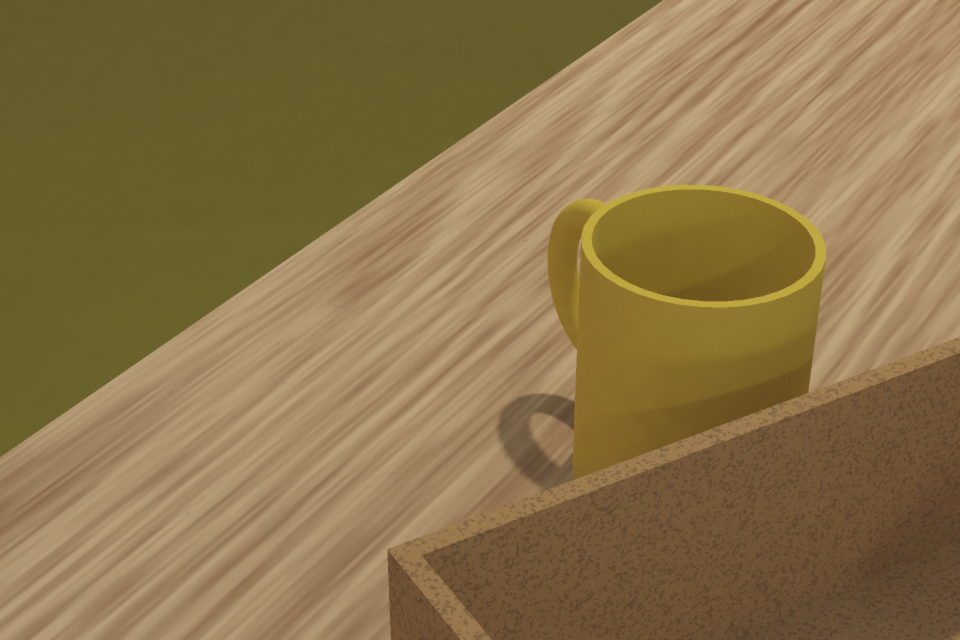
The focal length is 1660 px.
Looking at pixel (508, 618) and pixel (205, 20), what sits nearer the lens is pixel (508, 618).
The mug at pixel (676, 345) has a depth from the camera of 18.1 inches.
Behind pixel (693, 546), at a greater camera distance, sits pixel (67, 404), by 48.4 inches.
